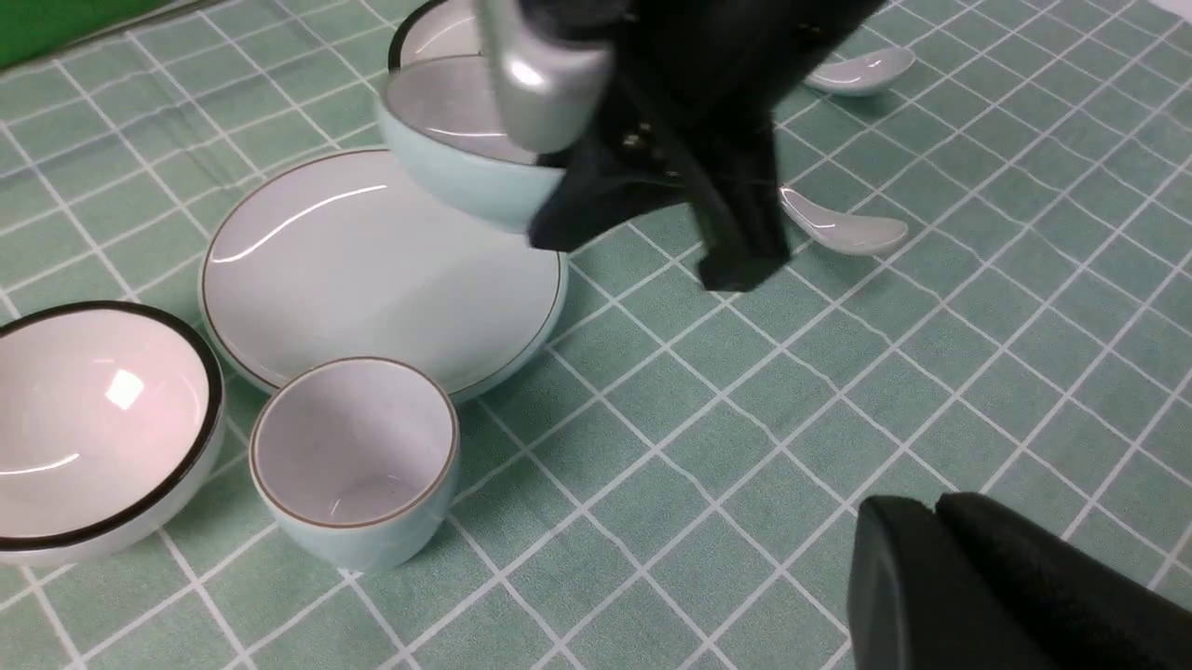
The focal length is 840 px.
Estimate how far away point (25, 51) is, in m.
0.522
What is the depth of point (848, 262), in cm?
49.0
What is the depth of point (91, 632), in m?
0.328
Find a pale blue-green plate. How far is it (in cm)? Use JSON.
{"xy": [354, 270], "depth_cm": 44.3}
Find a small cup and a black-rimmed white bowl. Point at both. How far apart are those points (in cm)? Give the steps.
Small cup: at (354, 457), depth ≈ 36.4 cm
Black-rimmed white bowl: at (94, 429), depth ≈ 35.5 cm
Gap across the image ≈ 10.7 cm
Depth gap = 36.4 - 35.5 = 0.9 cm
Total distance = √(gap across the image² + depth gap²) = √(10.7² + 0.9²) = 10.7 cm
